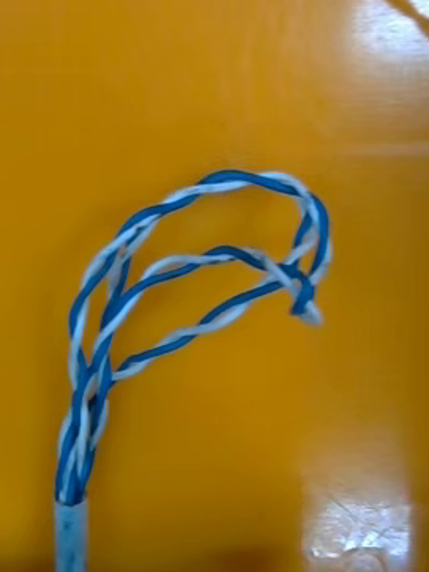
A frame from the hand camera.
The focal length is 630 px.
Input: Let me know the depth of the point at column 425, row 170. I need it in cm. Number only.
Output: 9.5
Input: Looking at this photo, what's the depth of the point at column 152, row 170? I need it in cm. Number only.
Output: 8.8
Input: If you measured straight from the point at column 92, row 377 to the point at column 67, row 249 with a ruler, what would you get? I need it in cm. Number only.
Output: 2.0
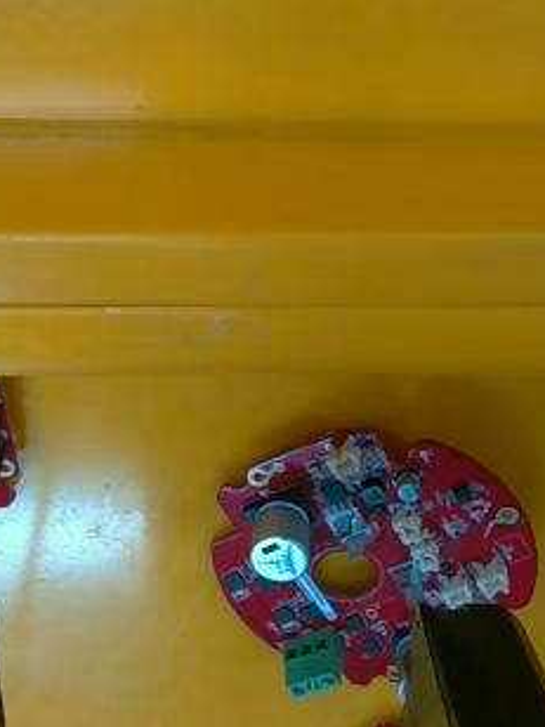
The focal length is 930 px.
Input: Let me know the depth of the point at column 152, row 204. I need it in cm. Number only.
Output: 18.2
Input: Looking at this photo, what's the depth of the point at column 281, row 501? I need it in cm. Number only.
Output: 26.9
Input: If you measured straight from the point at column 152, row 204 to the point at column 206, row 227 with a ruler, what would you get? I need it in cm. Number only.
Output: 1.6
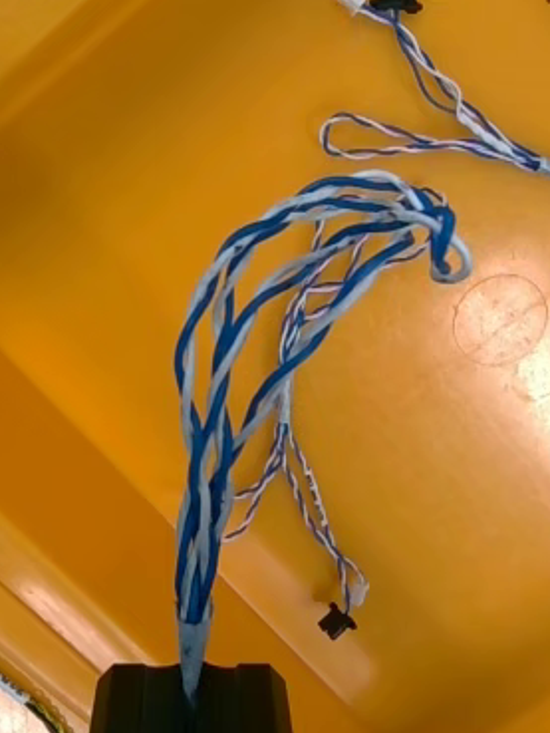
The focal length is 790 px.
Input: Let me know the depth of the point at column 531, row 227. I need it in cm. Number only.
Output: 25.9
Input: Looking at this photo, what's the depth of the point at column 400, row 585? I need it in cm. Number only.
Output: 30.6
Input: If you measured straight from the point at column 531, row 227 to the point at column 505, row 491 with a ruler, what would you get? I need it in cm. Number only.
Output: 9.7
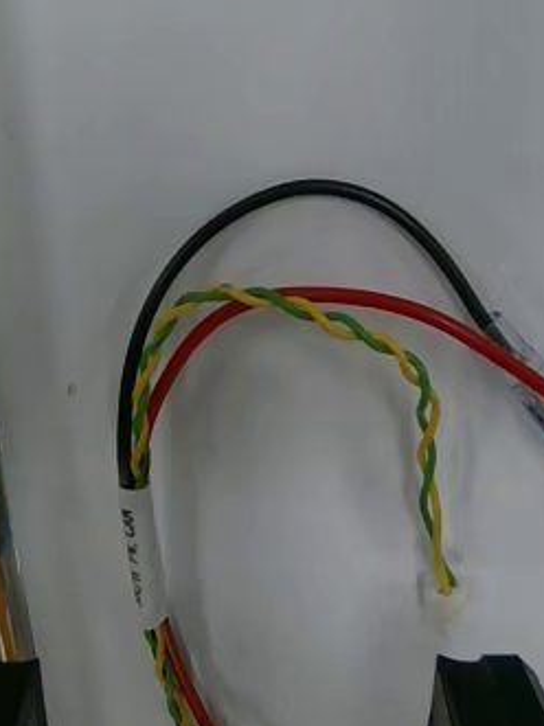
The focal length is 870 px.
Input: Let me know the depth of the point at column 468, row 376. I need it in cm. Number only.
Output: 11.6
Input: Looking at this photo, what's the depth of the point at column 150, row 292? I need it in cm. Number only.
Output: 11.5
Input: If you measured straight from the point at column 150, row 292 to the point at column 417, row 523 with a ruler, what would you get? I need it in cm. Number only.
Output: 5.0
